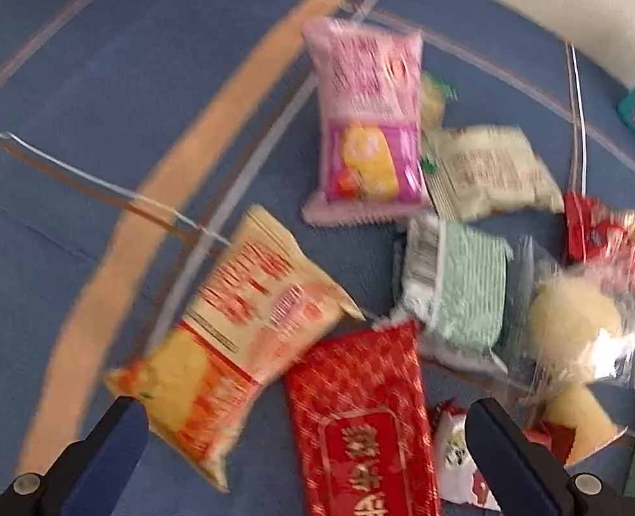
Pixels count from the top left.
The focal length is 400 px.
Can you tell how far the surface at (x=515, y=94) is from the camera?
approx. 10.1 in

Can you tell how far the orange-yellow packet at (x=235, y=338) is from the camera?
approx. 5.4 in

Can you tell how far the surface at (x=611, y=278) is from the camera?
approx. 6.9 in

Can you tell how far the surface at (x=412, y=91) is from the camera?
approx. 6.9 in

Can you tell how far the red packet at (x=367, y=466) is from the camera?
approx. 5.5 in

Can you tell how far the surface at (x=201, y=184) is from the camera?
approx. 7.6 in

